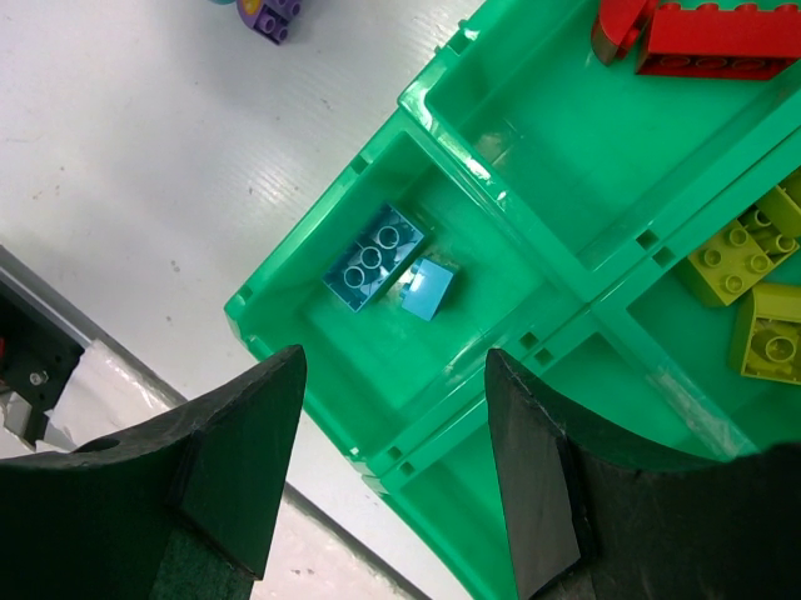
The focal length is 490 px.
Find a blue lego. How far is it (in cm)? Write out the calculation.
Position in the image: (388, 243)
Endpoints: (340, 298), (407, 220)
Span in the image = √((407 - 340)² + (298 - 220)²) = 103 px
Real span ≈ 6.2 cm
Distance from the camera = focal length · real span / span in the image = 490 · 6.2 / 103 = 29.5 cm
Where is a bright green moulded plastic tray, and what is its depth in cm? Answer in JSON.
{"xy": [560, 175], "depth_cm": 27.3}
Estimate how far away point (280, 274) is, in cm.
25.1
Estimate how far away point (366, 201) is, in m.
0.258
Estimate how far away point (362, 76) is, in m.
0.297
